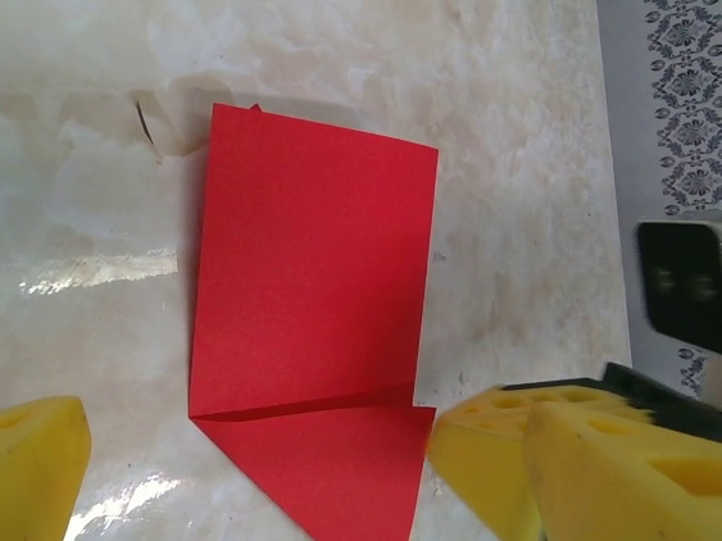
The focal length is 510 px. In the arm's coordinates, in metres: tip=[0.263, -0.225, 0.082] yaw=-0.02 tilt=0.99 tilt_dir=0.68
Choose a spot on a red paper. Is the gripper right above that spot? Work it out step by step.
Red paper: at (316, 235)
Spot straight below the gripper: (118, 382)
Error right in the image ≈ 0.058 m
Error up in the image ≈ 0.044 m
Image right, in the arm's axes = (cos(yaw), sin(yaw)) = (cos(-0.02), sin(-0.02)) = (1.000, -0.020)
Image up, in the arm's axes = (-sin(yaw), cos(yaw)) = (0.020, 1.000)
Move = error right × image right + error up × image up = 0.058 × (1.000, -0.020) + 0.044 × (0.020, 1.000) = (0.059, 0.043) m
New position = tip + move = (0.263, -0.225) + (0.059, 0.043) = (0.322, -0.182) m
Length of the move = √(0.059² + 0.043²) = 0.073 m
Lined up (within 0.02 m)? 0.073 ≥ 0.02, so no
